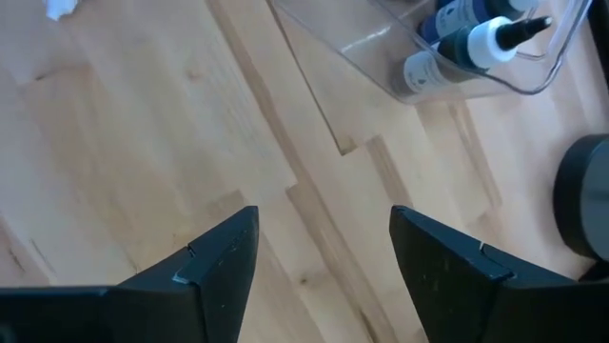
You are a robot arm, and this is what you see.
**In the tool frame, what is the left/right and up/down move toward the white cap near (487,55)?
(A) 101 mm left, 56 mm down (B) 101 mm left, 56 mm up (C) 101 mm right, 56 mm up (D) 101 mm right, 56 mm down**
(C)

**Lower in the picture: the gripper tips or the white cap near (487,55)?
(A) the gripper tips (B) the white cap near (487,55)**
(A)

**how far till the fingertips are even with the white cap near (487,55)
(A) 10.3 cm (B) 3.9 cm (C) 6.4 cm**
(A)

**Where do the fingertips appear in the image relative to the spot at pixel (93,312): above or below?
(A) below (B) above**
(B)

